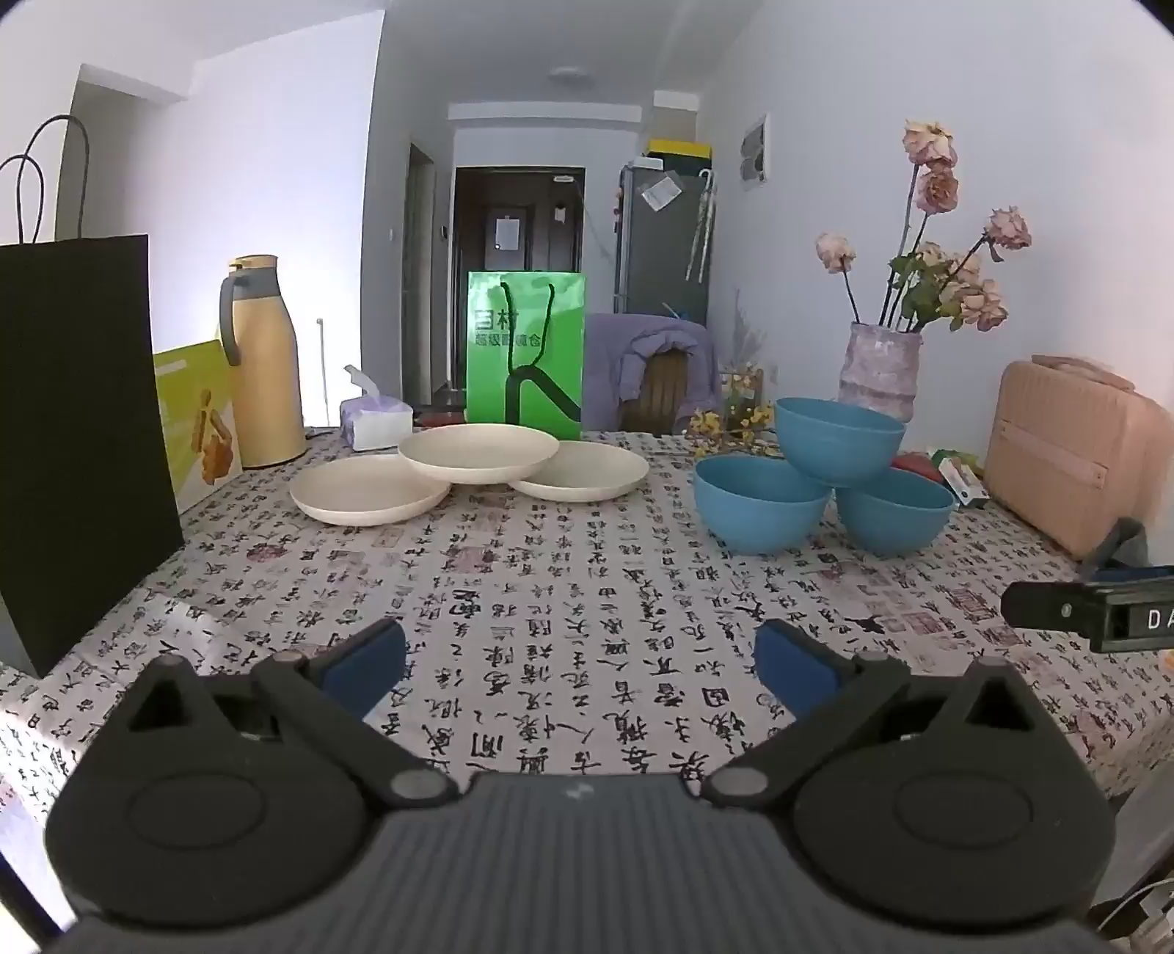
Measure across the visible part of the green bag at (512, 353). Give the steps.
Actual size ≈ 18.1 cm
Edge pixels: (466, 352), (582, 356)
Size in pixels = √((582 - 466)² + (356 - 352)²) = 116 px
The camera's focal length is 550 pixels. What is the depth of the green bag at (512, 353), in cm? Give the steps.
Distance = focal length × actual size / size in pixels = 550 × 18.1 / 116 = 85.8 cm
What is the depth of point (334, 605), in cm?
44.3
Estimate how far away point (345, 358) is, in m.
3.015
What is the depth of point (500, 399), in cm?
85.4
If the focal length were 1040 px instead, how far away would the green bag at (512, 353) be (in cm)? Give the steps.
Distance = focal length × actual size / size in pixels = 1040 × 18.1 / 116 = 162.3 cm
